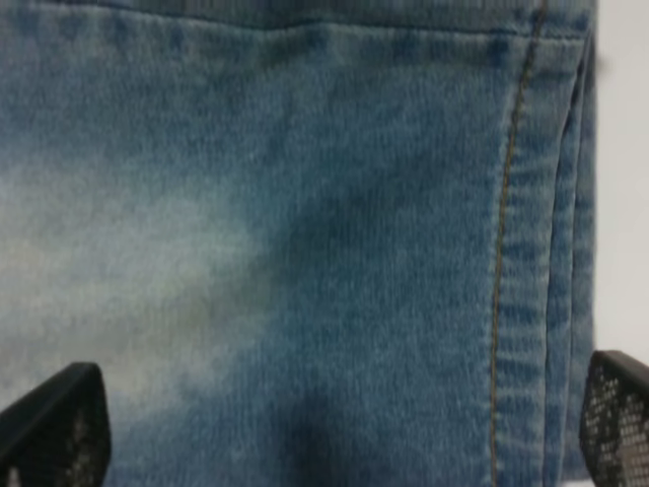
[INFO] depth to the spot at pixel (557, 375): 8.3 in.
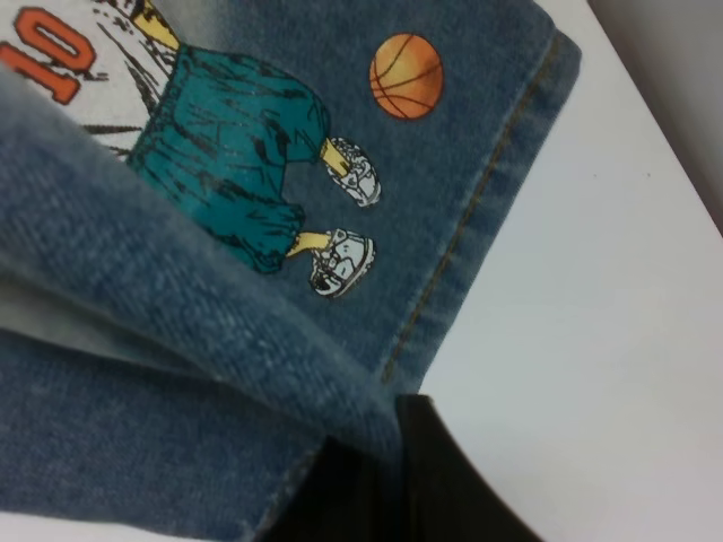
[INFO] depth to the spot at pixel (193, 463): 8.8 in.
